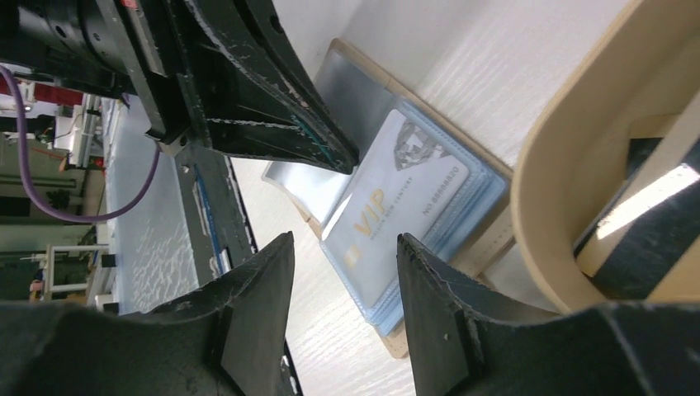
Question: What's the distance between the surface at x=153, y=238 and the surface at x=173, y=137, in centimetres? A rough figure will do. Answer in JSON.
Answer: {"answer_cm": 40}

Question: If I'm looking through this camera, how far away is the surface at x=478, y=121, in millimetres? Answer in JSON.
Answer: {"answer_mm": 151}

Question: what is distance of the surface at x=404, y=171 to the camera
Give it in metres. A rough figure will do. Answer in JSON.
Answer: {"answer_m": 0.17}

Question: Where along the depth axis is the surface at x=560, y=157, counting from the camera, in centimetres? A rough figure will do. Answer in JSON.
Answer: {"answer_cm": 10}

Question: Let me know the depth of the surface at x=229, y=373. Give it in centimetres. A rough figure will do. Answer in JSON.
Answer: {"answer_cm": 7}

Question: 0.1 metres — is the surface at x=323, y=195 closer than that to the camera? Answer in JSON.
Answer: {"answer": false}

